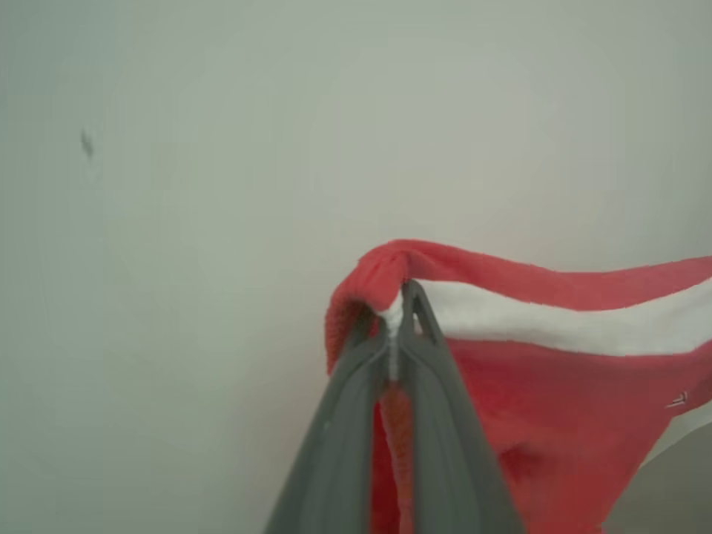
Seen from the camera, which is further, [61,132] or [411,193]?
[411,193]

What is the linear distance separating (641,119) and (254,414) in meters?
0.335

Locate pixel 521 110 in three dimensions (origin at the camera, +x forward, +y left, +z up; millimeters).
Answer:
(205, -99, 94)

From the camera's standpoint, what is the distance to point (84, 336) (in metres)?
0.159

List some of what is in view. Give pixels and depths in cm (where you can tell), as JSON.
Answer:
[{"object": "garment", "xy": [566, 371]}, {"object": "pale wall", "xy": [211, 148], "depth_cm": 15.5}]

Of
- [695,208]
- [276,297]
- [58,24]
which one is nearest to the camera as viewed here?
[58,24]

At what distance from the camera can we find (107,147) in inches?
5.60

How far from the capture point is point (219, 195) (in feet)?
0.529

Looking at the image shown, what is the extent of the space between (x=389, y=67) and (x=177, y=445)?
0.709 ft

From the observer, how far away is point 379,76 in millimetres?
171

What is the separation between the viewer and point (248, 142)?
15.9 cm

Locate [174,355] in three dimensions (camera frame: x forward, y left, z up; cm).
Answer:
(17.5, 8.4, -4.1)

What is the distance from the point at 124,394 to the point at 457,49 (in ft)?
0.770

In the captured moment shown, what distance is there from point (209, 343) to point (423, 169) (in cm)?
14.0

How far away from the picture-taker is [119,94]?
13.9 cm

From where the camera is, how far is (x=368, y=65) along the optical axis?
16.8 centimetres

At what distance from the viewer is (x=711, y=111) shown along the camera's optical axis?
300 millimetres

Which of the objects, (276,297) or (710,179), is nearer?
(276,297)
